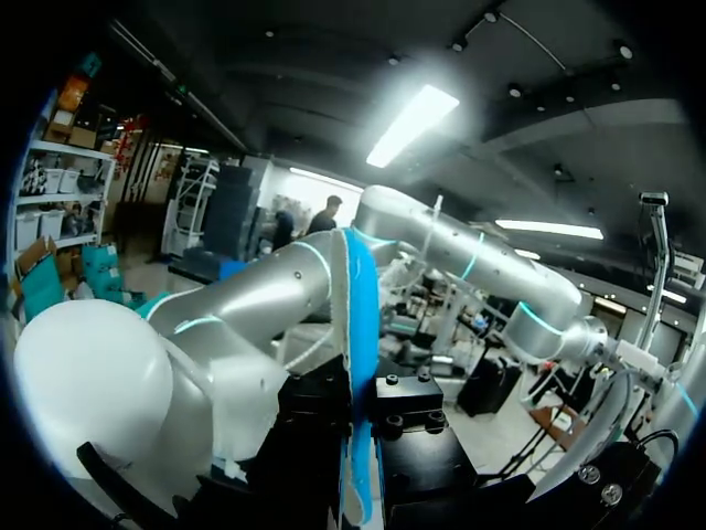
in the picture how much farther away the spot at pixel 297,162 is than the spot at pixel 531,122
Options: 10.1 feet | 2.1 feet | 4.6 feet | 22.1 feet

10.1 feet

What is the depth value of the spot at pixel 365,126?
Options: 17.9 feet | 10.1 feet

10.1 feet

how far is it the spot at pixel 537,179 to the spot at pixel 206,241
Options: 13.1 feet | 18.8 feet

13.1 feet

What distance is there between the spot at pixel 206,186 and the spot at pixel 186,145?
Options: 2.9 feet | 4.3 feet

4.3 feet

Has the spot at pixel 206,241 got more than 2.8 feet of space between it and the camera?
Options: No | Yes

Yes

Estimate the true distance between the spot at pixel 365,126 and the spot at pixel 297,162.
Options: 11.3 feet | 6.4 feet

6.4 feet

How far is the spot at pixel 206,186 from where the picture was taken?
Options: 24.3 feet | 15.8 feet | 10.2 feet | 37.5 feet

10.2 feet

How far is the spot at pixel 186,145 from where the picture was taken?
Options: 4.9 feet | 10.2 feet

10.2 feet

